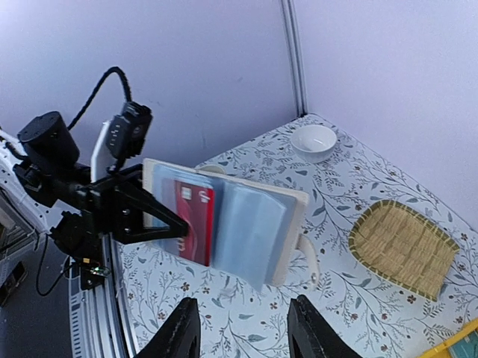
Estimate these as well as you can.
Operator: Please say distance from gripper finger tip until the red-pink credit card at [190, 220]. (Unit: cm)
Robot: 14.6
Operator: How far ahead of the fingertips, along the gripper's axis, is the card holder at [246, 224] (cm)?
Robot: 11.8
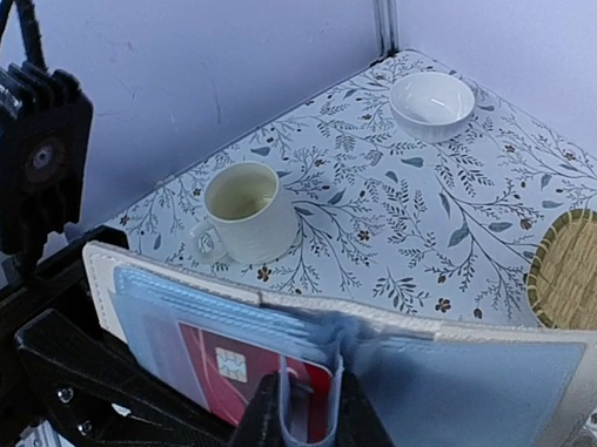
Operator: Please say distance from gripper finger tip until the red-pink credit card at [219, 360]. (Unit: cm)
Robot: 2.4
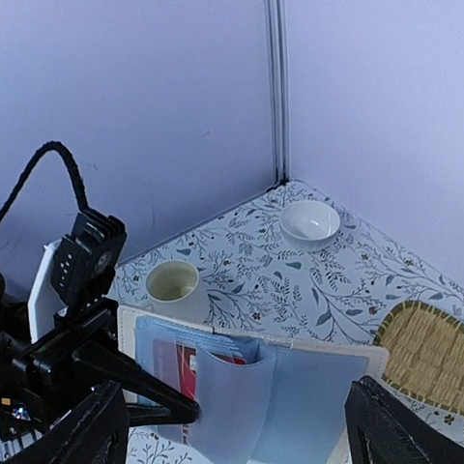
Operator: Please say distance from gripper finger tip until the red-pink credit card at [185, 371]. (Unit: cm)
Robot: 8.7
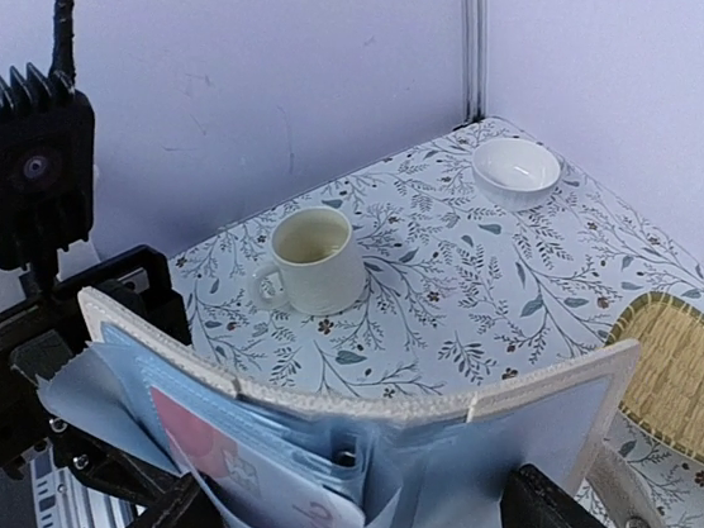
Operator: Please say distance from gripper finger tip until the red-pink card at [200, 443]. (Unit: cm)
Robot: 3.9
